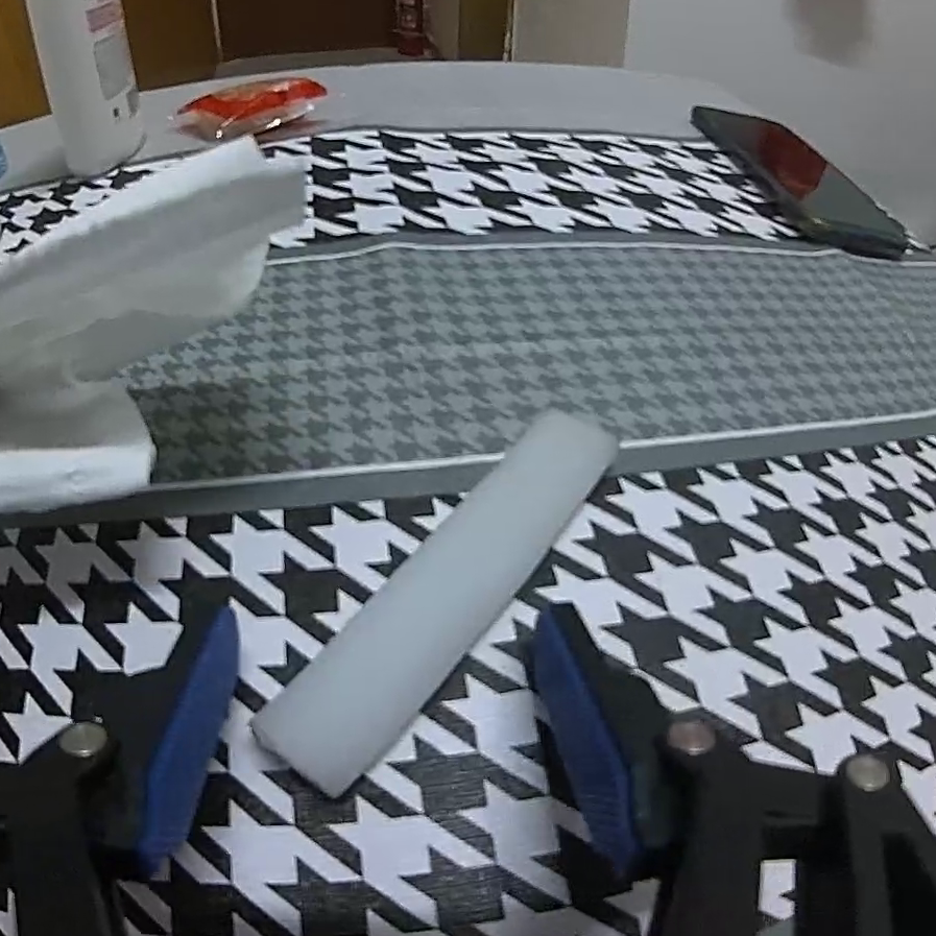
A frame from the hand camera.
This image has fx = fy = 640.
Input: will need to grip the foam stick @ x=447, y=595, how wide is it
Output: The real-world width of the foam stick @ x=447, y=595 is close to 0.9 inches.
Input: If I'm looking through this camera, how far away is the foam stick @ x=447, y=595?
Output: The estimated depth of the foam stick @ x=447, y=595 from the camera is 4.9 inches.
